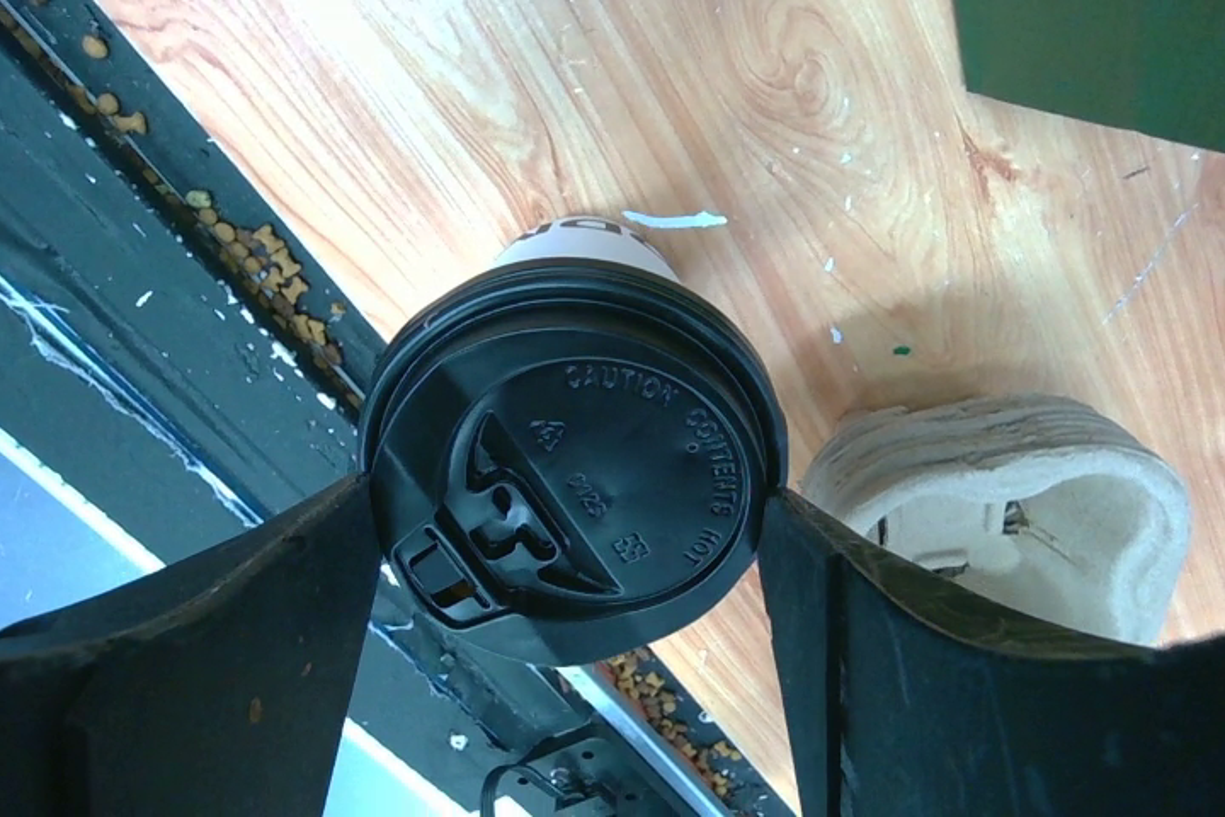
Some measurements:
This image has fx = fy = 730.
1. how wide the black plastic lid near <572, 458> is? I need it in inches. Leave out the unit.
3.1
